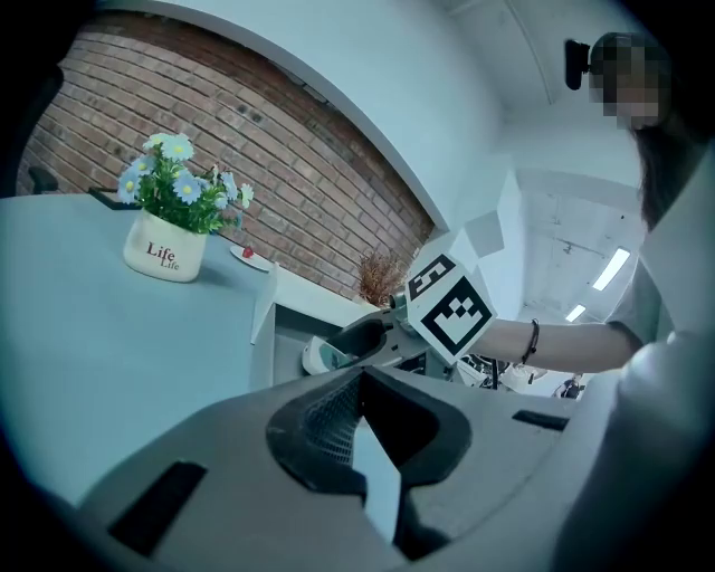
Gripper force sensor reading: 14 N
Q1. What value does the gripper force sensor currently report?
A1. The gripper force sensor reports 14 N.

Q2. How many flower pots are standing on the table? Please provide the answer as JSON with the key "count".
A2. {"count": 1}

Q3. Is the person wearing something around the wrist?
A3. Yes, a dark bracelet.

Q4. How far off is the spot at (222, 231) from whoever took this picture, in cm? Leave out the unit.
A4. 50.5

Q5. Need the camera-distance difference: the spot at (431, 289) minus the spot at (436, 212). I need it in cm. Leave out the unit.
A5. -71.9

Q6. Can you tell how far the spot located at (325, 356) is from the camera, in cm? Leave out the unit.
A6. 18.2

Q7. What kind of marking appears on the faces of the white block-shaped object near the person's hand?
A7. Black-and-white square fiducial patterns

